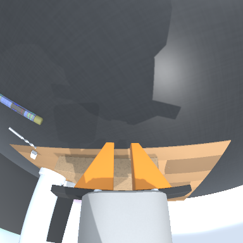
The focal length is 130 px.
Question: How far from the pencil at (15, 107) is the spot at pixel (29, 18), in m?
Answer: about 0.114m

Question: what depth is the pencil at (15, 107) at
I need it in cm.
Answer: about 12.9cm

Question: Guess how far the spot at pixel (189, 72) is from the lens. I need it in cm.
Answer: about 8.3cm

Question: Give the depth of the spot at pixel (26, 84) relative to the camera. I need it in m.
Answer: about 0.110m

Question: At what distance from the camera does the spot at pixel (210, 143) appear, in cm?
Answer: about 13.7cm

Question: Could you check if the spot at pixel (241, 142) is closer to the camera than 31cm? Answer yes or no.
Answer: yes

